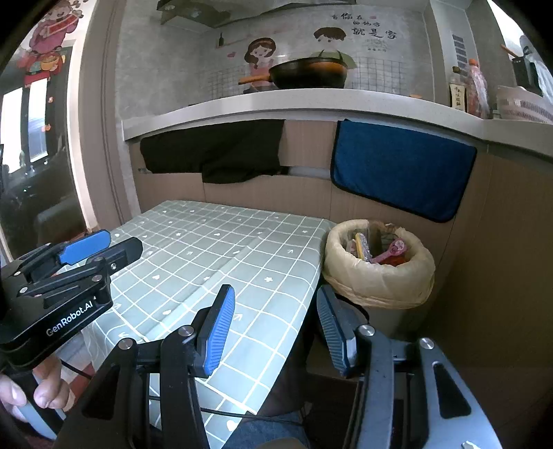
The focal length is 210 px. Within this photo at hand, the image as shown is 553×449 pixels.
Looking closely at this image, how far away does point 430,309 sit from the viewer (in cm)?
54.3

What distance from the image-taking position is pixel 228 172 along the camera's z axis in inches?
24.51

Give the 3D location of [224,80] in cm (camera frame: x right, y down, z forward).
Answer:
(-30.5, -92.3, 101.3)

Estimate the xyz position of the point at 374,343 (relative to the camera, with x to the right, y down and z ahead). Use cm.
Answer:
(3.8, 4.2, 6.7)

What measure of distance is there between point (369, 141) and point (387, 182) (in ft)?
0.36

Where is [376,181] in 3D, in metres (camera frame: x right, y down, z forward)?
(0.248, -0.127, 0.468)

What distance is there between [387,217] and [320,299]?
0.47 meters

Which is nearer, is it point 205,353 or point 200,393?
point 205,353

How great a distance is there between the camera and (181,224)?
21.65 inches

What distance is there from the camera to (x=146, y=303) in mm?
285

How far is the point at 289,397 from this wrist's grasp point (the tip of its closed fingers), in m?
0.20

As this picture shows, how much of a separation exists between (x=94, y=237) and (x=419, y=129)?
609 millimetres

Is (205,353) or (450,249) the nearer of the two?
(205,353)

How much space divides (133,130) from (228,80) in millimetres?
650

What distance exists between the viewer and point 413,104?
1.083ft

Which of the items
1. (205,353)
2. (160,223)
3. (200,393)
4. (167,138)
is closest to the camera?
(205,353)

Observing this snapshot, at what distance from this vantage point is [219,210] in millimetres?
635

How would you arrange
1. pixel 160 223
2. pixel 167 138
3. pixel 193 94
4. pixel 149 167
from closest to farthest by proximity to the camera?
pixel 160 223 < pixel 167 138 < pixel 149 167 < pixel 193 94

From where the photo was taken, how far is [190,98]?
1048mm

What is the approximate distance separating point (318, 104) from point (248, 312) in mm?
457

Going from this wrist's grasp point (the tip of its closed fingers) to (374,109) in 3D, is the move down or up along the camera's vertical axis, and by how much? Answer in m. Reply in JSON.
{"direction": "up", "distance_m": 0.313}

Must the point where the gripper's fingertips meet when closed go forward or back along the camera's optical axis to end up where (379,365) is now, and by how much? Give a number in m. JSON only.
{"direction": "back", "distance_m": 0.074}

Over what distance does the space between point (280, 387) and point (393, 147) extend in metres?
0.52

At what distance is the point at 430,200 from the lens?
422mm

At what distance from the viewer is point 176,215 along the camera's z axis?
61.1 cm

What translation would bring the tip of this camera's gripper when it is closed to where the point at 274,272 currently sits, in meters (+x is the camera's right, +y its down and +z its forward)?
(-0.002, 0.032, 0.241)
